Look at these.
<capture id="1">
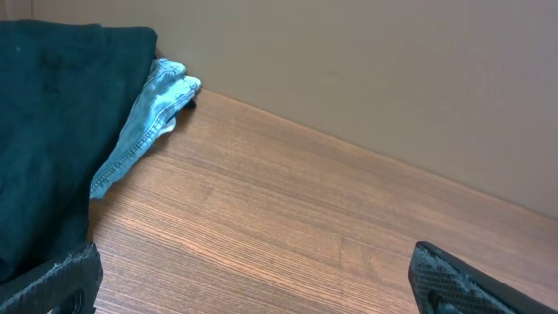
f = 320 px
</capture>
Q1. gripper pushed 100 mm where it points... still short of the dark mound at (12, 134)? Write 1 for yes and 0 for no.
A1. 1

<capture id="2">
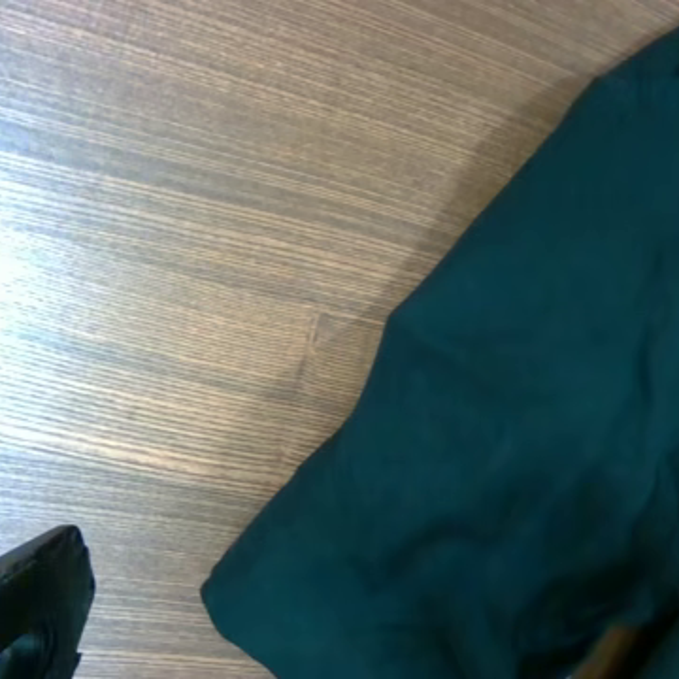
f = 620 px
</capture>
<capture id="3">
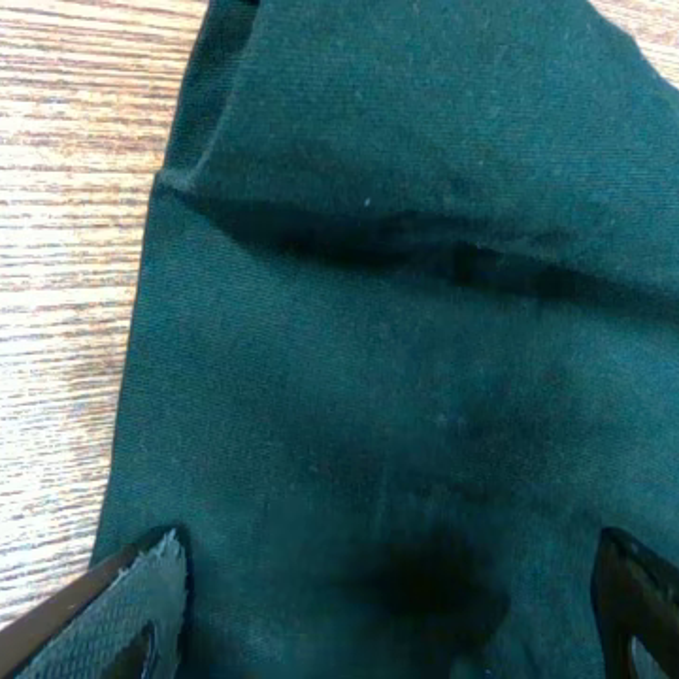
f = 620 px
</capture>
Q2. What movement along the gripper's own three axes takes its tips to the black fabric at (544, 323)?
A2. 34 mm right, 17 mm up and 51 mm forward.

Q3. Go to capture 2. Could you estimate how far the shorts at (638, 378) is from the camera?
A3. 373 mm.

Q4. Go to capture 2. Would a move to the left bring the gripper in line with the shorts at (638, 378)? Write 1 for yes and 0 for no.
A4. 0

